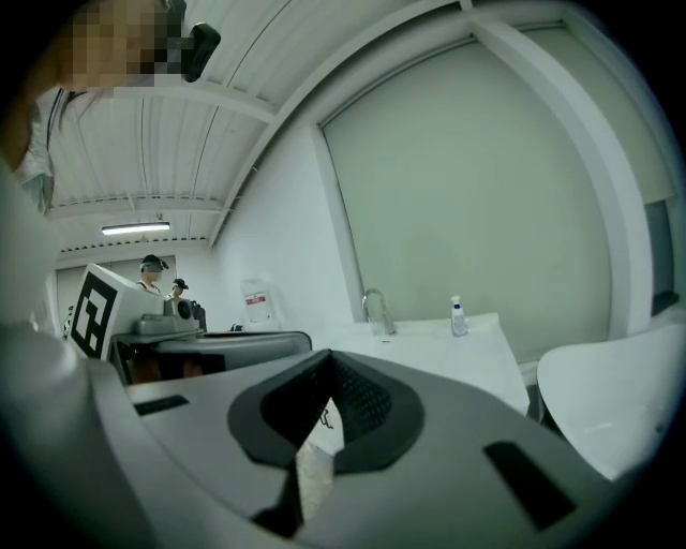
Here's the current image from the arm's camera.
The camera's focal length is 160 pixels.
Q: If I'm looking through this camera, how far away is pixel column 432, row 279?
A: about 81.4cm
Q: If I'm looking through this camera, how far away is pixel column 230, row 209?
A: about 238.3cm
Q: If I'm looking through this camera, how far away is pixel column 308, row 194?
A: about 115.0cm
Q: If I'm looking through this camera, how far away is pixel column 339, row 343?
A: about 87.0cm
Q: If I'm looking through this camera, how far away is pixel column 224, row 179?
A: about 185.7cm
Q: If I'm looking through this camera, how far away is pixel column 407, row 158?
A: about 80.2cm
